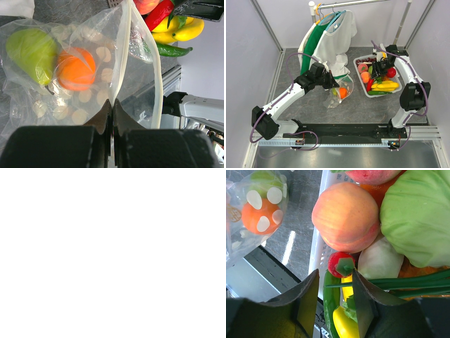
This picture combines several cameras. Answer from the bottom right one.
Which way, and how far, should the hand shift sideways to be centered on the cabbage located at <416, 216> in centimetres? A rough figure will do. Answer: Right 6 cm.
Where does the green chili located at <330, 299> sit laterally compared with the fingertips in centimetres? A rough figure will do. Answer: Left 1 cm.
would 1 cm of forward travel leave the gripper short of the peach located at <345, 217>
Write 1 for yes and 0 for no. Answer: 1
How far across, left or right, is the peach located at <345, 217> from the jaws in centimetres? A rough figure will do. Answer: Right 1 cm.
